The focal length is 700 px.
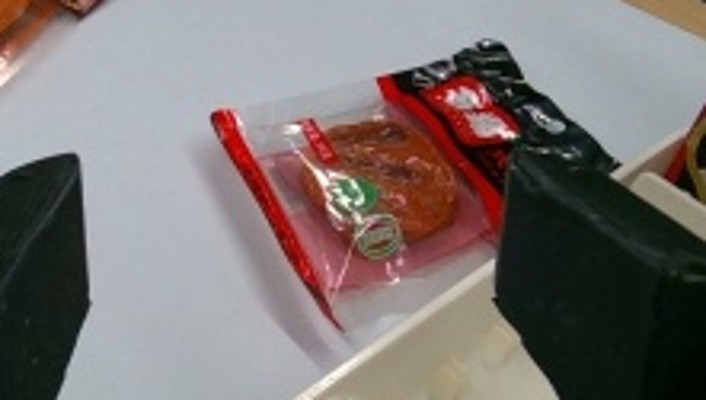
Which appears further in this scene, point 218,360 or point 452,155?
point 452,155

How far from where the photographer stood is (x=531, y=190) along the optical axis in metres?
0.095

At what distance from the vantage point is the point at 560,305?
0.295ft

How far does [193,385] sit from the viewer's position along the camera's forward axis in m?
0.234

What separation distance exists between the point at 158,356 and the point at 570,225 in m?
0.186

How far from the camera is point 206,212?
0.285 meters

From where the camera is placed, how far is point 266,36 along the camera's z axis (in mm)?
373

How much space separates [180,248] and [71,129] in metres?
0.089

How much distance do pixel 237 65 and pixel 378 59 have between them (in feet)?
0.243

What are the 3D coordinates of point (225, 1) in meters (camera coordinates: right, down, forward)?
(-0.074, -0.116, 0.394)

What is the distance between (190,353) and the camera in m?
0.242

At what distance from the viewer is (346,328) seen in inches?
9.98

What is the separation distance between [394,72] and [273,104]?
3.06 inches

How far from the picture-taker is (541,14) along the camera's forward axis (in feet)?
1.347

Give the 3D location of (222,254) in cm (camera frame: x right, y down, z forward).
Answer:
(-5.2, 2.1, 27.2)

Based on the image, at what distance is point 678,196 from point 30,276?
0.206m

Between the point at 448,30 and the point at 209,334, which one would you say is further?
the point at 448,30

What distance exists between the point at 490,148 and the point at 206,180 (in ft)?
0.406

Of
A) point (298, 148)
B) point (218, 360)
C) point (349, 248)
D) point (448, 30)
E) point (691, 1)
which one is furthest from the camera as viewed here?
point (691, 1)

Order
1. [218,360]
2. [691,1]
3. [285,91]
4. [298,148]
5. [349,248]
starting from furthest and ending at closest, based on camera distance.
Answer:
1. [691,1]
2. [285,91]
3. [298,148]
4. [349,248]
5. [218,360]

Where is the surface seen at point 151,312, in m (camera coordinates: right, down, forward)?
(-0.074, 0.041, 0.250)

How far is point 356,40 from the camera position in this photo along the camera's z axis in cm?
37.9

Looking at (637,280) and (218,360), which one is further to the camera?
(218,360)
